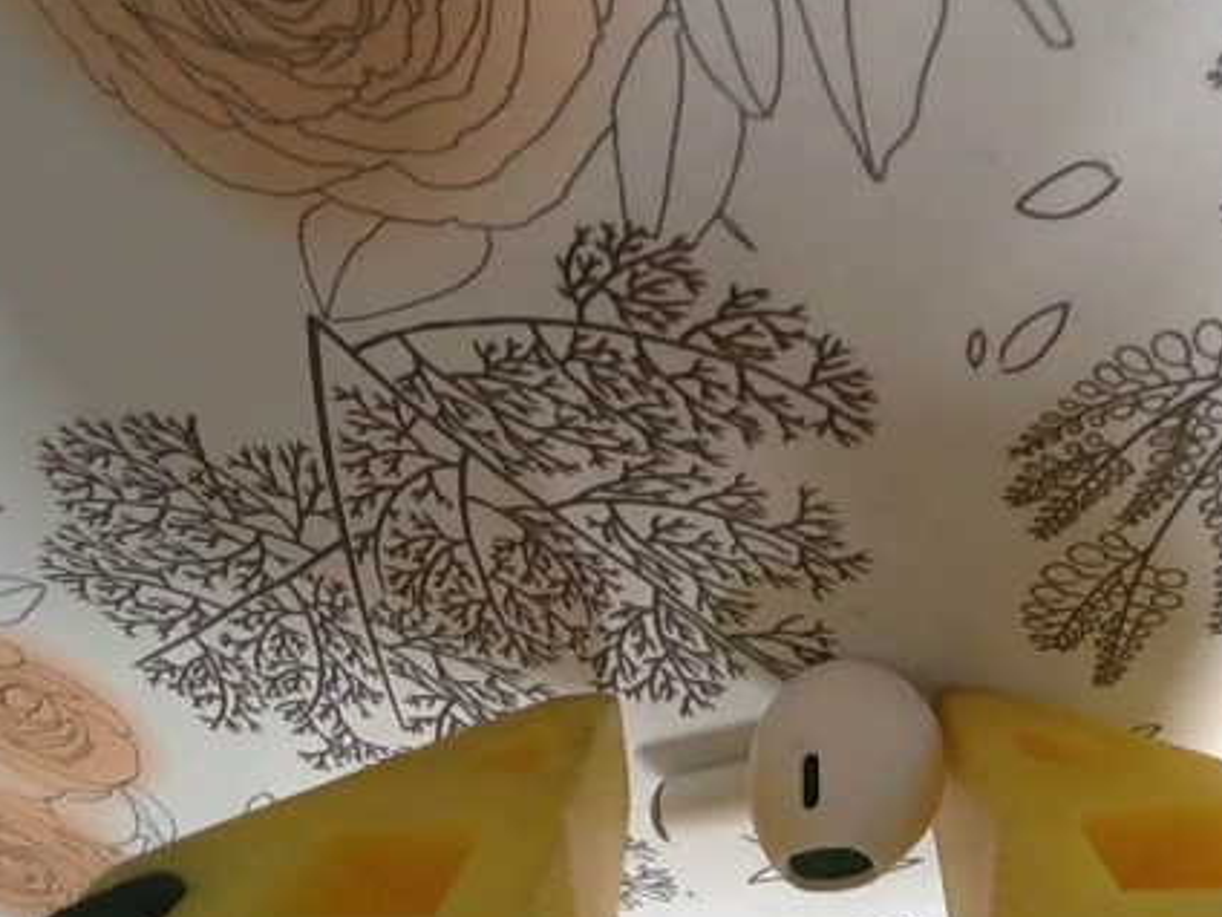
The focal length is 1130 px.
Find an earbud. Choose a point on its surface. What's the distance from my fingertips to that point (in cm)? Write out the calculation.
Where the fingertips would meet: at (780, 739), depth ≈ 9.3 cm
Earbud: at (851, 742), depth ≈ 8.3 cm
Ahead = object depth - fingertip depth = 8.3 - 9.3 = -1.0 cm
Right of the fingertips ≈ 0.5 cm
Down from the fingertips ≈ -0.4 cm
Total distance = √(ahead² + right² + down²) = √((-1.0)² + 0.5² + (-0.4)²) = 1.2 cm
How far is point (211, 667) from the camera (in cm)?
11.0
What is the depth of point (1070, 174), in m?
0.062
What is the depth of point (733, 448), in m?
0.079
